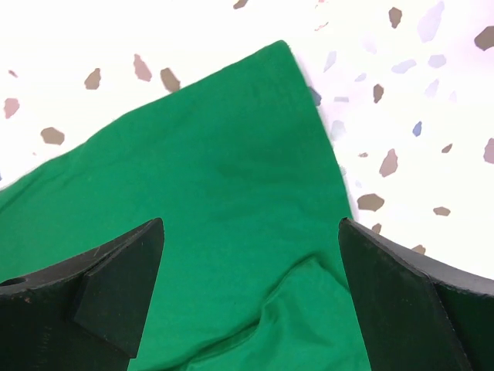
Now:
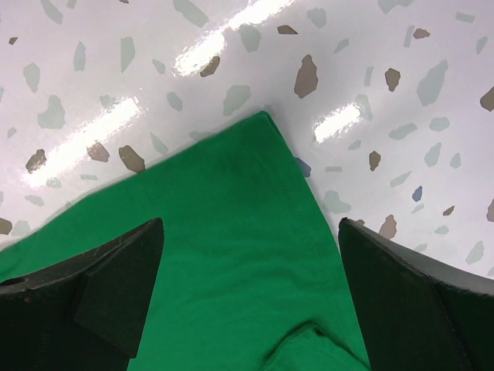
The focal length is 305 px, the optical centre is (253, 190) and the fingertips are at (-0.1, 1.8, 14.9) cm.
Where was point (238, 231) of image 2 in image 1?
[254, 153]
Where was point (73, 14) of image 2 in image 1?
out of view
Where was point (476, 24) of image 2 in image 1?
out of view
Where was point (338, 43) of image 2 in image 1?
out of view
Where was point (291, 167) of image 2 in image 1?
[304, 95]
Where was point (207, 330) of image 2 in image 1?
[218, 256]
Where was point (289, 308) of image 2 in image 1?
[295, 238]
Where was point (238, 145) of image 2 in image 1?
[259, 70]
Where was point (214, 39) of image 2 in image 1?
out of view
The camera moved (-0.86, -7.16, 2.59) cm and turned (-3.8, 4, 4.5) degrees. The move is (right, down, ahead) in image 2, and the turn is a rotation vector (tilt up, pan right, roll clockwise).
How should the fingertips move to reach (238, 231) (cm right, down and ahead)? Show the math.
Match in image 1: (254, 153)
Lens distortion: small
Without the rotation = (254, 153) rotated by (3.8, -4, -4.5) degrees = (229, 133)
Parallax in y = 133 − 231 = -98 px
Pixels from centre = 133 − 190 = -57 px
Depth = (focal length × move down − pixels from centre × move ahead) ÷ parallax = (305 × (-7.16) − (-57) × 2.59) ÷ (-98) = (-2183.8 − (-147.63)) ÷ (-98) = -2036.17 ÷ (-98) = 20.8 cm
Right of the camera = (x − centre x) × depth ÷ focal length = (238 − 253) × 20.8 ÷ 305 = -1.0 cm
Down from the camera = (y − centre y) × depth ÷ focal length = (231 − 190) × 20.8 ÷ 305 = 2.8 cm
From the fingertips = (right, down, depth) − fingertips = (-1.0, 2.8, 20.8) − (-0.1, 1.8, 14.9) = (-0.9, 1.0, 5.9) cm
Between the fingers? no
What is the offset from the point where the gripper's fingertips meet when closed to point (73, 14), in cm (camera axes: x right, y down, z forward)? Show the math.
Match in image 1: out of view, so can't triangulate
Depth ≈ 15.6 cm
Right of the camera = (x − centre x) × depth ÷ focal length = (73 − 253) × 15.6 ÷ 305 = -9.2 cm
Down from the camera = (y − centre y) × depth ÷ focal length = (14 − 190) × 15.6 ÷ 305 = -9.0 cm
From the fingertips = (right, down, depth) − fingertips = (-9.2, -9.0, 15.6) − (-0.1, 1.8, 14.9) = (-9.1, -10.8, 0.7) cm
Between the fingers? no
